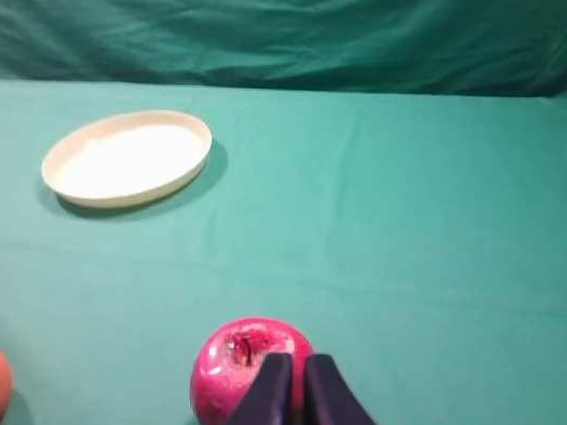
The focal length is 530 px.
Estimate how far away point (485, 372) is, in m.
0.364
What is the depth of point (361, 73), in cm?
71.1
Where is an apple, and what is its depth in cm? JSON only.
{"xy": [239, 372], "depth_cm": 29.7}
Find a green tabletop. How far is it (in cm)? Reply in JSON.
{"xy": [434, 264], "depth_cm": 44.5}
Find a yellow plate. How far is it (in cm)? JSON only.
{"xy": [126, 156], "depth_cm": 61.6}
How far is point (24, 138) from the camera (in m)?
0.679
